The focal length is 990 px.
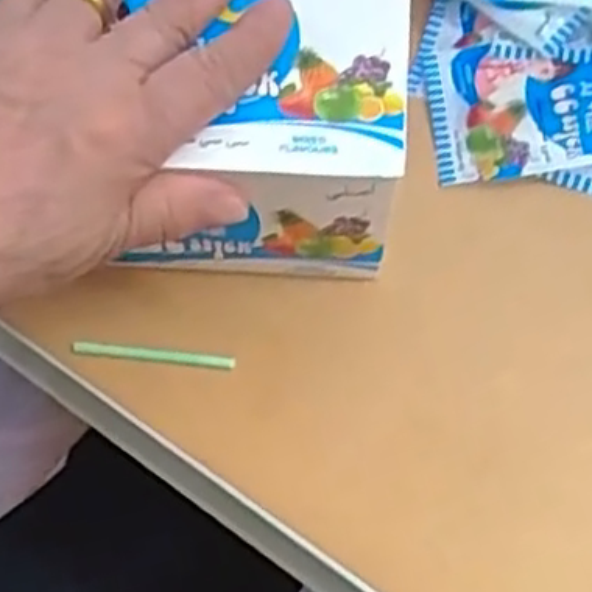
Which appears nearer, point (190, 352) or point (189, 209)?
point (189, 209)

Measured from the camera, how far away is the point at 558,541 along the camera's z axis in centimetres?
34.7

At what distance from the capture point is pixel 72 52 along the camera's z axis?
31.7 cm

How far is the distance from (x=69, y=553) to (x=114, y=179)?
0.26 m

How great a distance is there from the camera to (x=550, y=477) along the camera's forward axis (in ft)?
1.18

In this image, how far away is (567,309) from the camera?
389 mm

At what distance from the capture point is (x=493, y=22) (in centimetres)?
43.1

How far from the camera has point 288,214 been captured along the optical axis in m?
0.35

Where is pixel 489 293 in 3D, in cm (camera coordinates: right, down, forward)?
(7.5, -0.1, 39.0)

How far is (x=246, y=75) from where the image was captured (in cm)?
33.6

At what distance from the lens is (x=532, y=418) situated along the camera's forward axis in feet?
1.22

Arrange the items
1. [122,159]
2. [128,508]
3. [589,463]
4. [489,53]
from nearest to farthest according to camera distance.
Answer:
[122,159]
[589,463]
[489,53]
[128,508]

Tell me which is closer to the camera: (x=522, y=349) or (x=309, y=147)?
(x=309, y=147)

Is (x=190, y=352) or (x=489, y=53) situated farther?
(x=489, y=53)

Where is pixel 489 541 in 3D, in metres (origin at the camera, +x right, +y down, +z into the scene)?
(0.067, 0.085, 0.344)

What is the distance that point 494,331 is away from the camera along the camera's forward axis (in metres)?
0.38

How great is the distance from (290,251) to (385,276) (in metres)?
0.04

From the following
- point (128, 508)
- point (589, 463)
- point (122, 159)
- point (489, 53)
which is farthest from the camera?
point (128, 508)

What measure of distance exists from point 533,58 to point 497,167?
5.0 centimetres

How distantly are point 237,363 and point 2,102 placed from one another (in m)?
0.13

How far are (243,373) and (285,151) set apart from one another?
85 millimetres

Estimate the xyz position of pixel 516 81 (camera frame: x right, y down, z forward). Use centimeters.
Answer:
(9.1, -8.8, 42.1)

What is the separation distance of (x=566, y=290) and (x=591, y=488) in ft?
0.26
